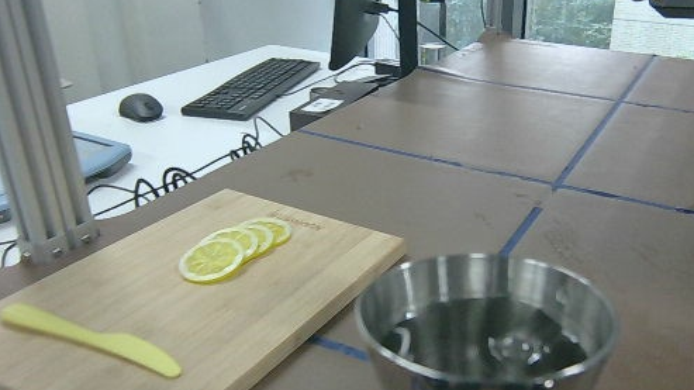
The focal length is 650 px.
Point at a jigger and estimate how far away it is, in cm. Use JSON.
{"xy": [490, 347], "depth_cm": 17.5}
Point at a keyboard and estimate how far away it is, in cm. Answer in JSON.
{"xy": [262, 83], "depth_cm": 148.8}
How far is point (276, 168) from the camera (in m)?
0.849
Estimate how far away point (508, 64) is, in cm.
137.0
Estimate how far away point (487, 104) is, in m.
1.112
